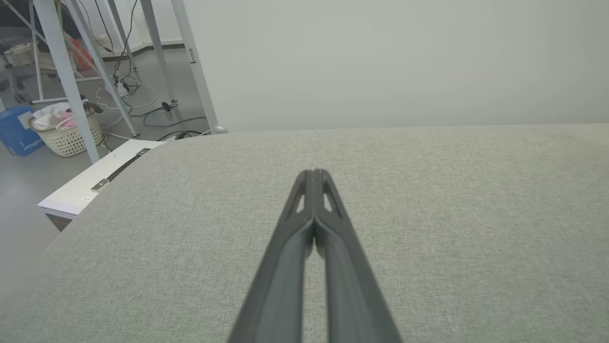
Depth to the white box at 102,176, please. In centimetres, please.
74.4
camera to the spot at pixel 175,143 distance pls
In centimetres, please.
49.8
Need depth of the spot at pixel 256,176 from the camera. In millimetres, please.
363
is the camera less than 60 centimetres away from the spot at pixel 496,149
Yes.
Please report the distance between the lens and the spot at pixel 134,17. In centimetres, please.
247.1
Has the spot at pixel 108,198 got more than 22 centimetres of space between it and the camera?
Yes.
